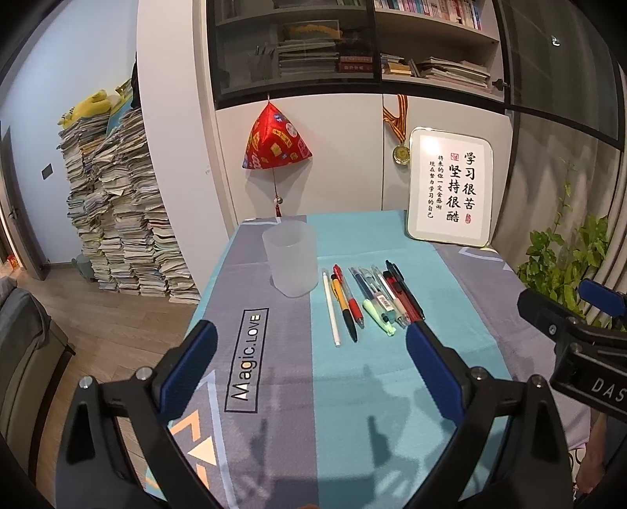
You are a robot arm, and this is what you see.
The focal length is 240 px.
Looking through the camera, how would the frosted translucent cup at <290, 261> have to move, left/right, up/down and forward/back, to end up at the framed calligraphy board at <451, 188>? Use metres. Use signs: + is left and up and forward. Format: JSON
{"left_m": -0.319, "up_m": 0.149, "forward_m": 0.100}
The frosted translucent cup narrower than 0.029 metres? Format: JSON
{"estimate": false}
